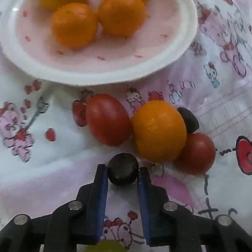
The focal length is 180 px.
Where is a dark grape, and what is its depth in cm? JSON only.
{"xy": [123, 168], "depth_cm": 11.9}
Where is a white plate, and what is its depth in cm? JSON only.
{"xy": [182, 35], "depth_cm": 14.0}
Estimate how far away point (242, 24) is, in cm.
16.9
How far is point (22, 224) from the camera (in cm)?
6.1
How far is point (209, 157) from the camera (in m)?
0.123
